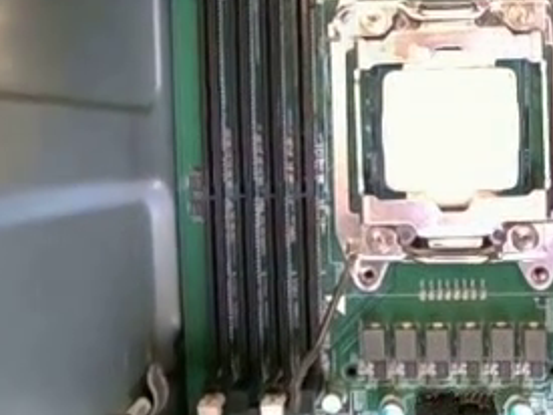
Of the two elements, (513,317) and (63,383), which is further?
(513,317)

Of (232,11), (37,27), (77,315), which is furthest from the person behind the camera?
(232,11)

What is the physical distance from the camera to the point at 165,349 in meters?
0.27

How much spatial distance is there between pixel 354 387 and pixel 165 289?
7.1 centimetres

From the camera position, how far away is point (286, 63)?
25.8cm

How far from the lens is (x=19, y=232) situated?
0.601 ft

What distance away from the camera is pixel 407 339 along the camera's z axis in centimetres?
25.1

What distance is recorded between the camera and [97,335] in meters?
0.22

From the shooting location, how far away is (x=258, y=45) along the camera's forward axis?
0.26m

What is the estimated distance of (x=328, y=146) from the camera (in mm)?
257

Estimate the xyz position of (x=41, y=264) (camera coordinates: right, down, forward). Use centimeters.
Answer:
(-5.4, 1.3, 19.4)

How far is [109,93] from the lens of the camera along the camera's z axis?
22.6cm

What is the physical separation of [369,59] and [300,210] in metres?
0.05

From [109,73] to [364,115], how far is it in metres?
0.08

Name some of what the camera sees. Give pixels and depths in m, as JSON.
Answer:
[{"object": "cpu", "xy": [449, 133], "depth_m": 0.242}]

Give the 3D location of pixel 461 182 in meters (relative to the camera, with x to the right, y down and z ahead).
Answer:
(0.058, -0.008, 0.242)

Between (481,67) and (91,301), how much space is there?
0.13 metres

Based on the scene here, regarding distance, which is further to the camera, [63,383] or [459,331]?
[459,331]
